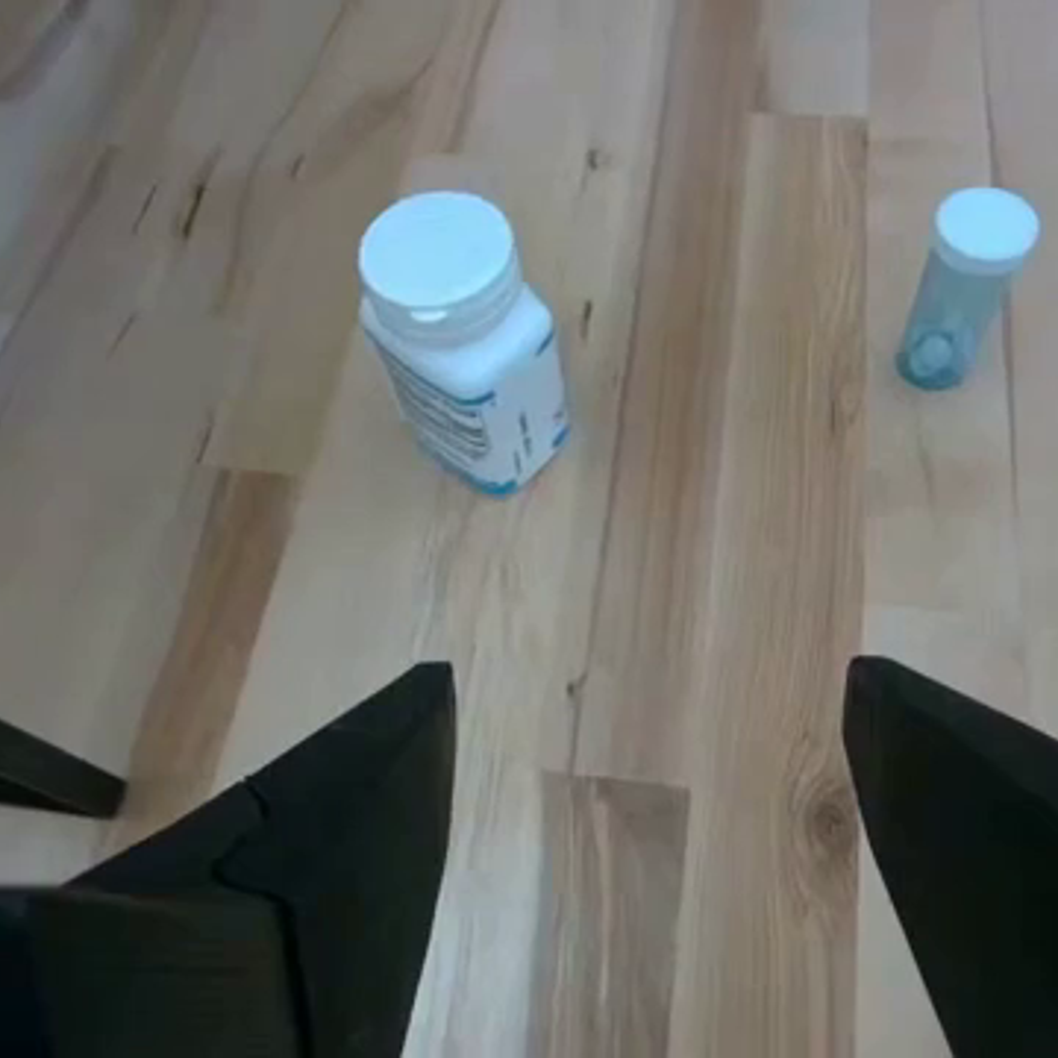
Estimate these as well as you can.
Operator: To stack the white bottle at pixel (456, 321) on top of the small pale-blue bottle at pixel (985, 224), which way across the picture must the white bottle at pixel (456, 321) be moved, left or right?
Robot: right
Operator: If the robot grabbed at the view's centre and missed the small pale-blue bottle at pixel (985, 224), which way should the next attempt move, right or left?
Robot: right
